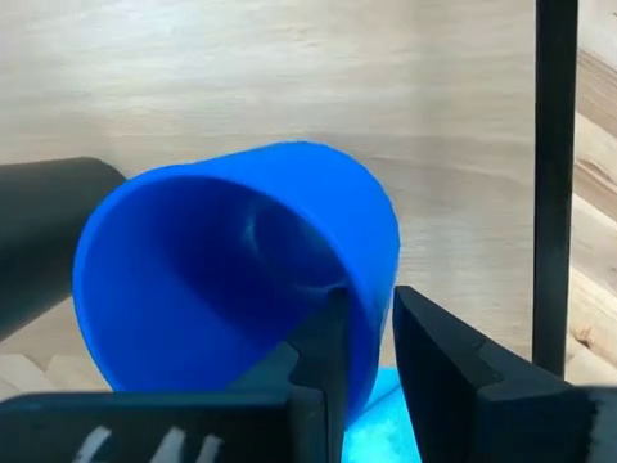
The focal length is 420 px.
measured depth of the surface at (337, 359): 7.1 centimeters
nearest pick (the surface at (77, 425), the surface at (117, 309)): the surface at (77, 425)
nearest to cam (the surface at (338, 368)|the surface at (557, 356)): the surface at (338, 368)
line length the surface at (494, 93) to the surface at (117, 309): 14.7 centimeters
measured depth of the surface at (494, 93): 15.1 centimeters
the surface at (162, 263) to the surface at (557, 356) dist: 14.1 centimeters
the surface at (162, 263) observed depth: 13.7 centimeters
